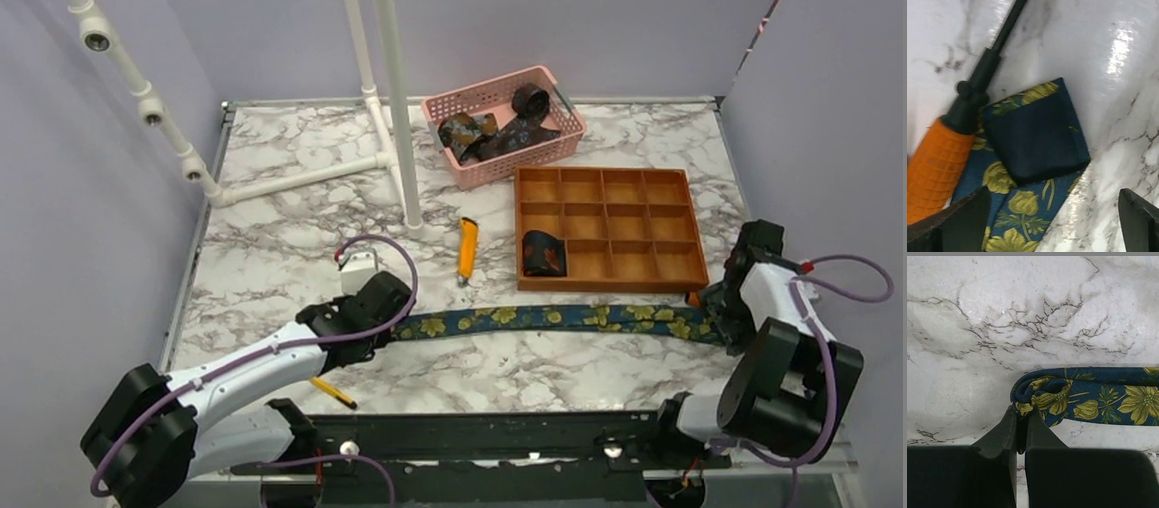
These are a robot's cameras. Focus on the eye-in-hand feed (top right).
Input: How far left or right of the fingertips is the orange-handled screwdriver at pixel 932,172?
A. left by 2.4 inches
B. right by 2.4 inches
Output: A. left by 2.4 inches
